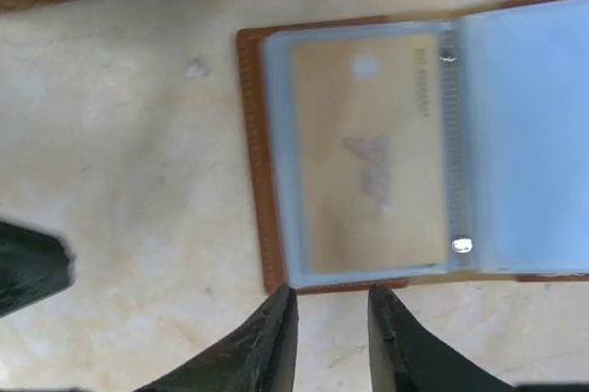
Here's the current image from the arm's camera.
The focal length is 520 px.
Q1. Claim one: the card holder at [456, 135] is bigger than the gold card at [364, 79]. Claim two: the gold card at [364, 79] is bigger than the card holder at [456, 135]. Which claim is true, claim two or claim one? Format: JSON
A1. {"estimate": "claim one"}

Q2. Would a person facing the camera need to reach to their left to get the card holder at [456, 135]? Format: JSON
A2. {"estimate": "yes"}

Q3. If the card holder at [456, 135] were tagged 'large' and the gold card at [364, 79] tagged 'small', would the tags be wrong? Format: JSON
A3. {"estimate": "no"}

